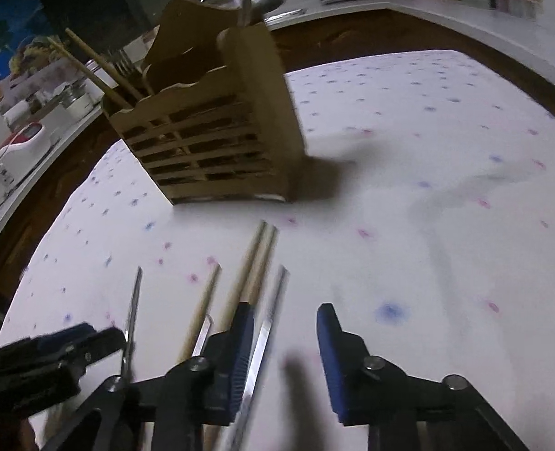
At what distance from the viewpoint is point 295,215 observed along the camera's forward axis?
210 mm

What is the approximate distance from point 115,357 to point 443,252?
24.1 cm

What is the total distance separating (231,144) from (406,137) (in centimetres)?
15.7

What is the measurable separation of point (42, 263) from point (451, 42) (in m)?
0.922

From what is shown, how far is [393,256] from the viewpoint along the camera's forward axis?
158 millimetres

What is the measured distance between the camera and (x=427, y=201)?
17.5cm

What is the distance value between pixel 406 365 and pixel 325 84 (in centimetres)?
38.0

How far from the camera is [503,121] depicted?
20.0 centimetres

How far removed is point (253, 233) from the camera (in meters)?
0.213

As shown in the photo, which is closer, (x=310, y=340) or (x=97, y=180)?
(x=310, y=340)

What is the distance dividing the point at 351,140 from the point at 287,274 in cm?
15.0

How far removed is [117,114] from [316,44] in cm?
108.0

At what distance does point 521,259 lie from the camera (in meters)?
0.120

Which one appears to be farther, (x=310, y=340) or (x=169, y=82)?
(x=169, y=82)

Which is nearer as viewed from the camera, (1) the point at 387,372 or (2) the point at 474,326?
(1) the point at 387,372

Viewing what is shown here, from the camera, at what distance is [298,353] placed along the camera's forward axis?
0.139 meters

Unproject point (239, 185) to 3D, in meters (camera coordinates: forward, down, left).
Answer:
(0.231, -0.033, 0.031)

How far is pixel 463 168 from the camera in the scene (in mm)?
182

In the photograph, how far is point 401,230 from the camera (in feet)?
0.553

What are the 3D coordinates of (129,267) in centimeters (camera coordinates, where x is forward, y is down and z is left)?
(23.8, 3.8, 14.0)

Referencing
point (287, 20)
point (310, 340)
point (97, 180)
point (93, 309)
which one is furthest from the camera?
point (287, 20)

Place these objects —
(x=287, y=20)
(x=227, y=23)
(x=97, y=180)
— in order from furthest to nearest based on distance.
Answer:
(x=287, y=20) > (x=97, y=180) > (x=227, y=23)

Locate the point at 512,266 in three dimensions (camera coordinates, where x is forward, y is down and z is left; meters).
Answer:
(0.121, 0.022, -0.138)
